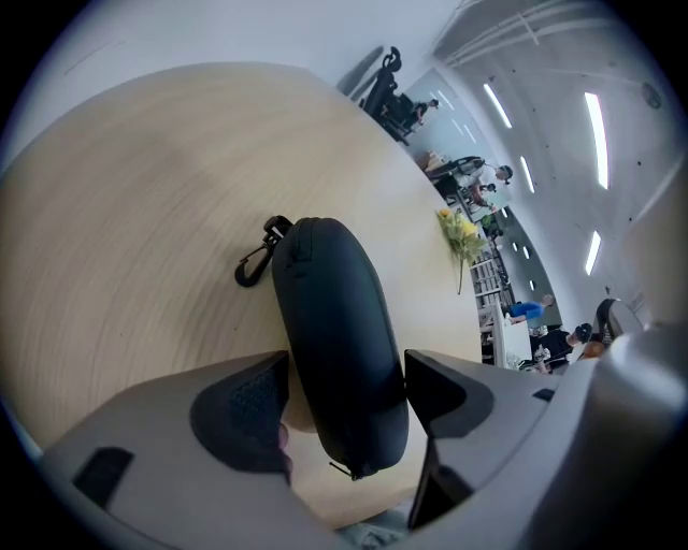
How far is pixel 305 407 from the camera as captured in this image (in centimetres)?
10.0

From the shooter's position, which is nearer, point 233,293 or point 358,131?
point 233,293

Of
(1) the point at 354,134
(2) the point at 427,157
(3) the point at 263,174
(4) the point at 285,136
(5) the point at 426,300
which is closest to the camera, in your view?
(3) the point at 263,174

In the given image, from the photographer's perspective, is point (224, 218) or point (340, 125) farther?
point (340, 125)

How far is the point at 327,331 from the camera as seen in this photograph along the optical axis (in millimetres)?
87

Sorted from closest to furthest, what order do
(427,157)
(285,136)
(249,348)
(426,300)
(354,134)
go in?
(249,348) → (285,136) → (426,300) → (354,134) → (427,157)

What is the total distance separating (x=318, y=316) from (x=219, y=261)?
0.266 feet

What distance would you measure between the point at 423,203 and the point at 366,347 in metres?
0.49

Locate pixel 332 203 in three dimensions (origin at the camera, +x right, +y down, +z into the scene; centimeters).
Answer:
(-1.6, -8.5, 18.9)

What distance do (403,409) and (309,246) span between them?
125 mm

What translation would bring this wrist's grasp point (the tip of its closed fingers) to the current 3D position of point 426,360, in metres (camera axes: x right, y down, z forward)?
(0.039, -0.002, -0.026)

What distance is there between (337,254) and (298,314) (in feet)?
0.14

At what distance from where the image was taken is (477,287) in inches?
153.69

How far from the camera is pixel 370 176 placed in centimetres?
28.1

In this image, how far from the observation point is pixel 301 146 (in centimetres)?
19.1

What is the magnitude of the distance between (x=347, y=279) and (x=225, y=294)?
8.3cm

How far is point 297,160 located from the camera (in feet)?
0.58

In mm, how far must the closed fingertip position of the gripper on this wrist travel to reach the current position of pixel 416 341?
140

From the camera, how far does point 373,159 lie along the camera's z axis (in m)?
0.33

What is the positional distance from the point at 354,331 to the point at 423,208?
17.67 inches

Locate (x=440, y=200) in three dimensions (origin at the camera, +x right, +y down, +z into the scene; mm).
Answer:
(427, -332, 644)

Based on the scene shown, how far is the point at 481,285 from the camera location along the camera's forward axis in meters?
3.84

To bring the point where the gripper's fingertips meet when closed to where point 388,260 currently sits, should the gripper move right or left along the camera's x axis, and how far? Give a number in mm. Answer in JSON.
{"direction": "right", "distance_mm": 51}

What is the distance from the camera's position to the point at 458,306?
35.7 centimetres

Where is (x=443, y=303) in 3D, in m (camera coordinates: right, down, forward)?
(0.199, 0.062, 0.302)

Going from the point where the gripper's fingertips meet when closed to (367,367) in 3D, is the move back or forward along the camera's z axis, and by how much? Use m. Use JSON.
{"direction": "back", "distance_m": 0.026}

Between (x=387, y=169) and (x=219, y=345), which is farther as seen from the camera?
(x=387, y=169)
